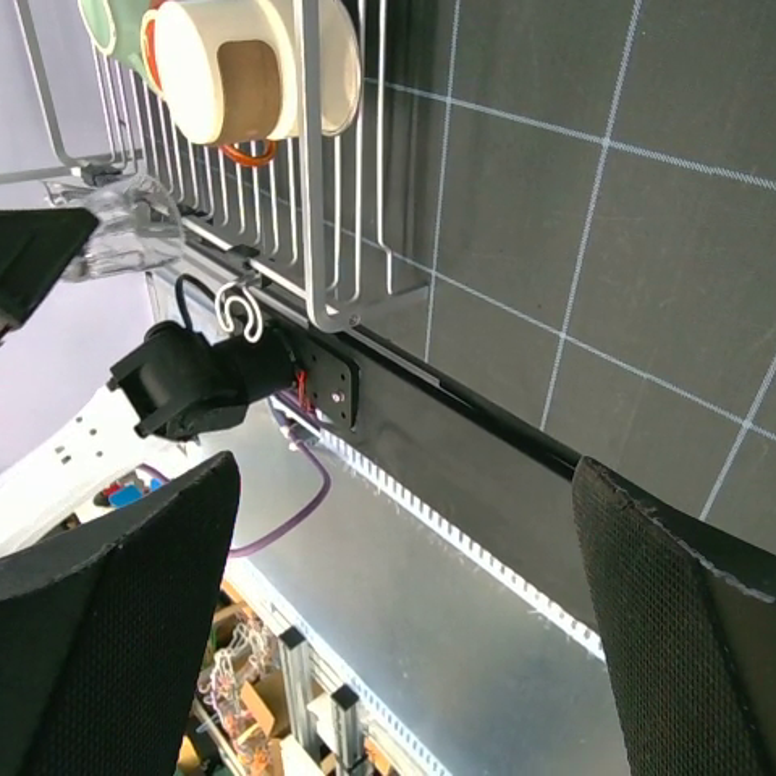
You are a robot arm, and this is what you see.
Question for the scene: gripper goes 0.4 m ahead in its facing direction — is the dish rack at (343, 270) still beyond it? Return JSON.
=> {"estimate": false}
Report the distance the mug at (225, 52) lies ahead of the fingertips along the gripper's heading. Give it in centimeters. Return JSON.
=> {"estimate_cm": 22.0}
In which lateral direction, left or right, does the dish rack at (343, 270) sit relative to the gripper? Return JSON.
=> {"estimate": "left"}
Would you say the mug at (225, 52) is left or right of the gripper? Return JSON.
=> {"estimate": "left"}
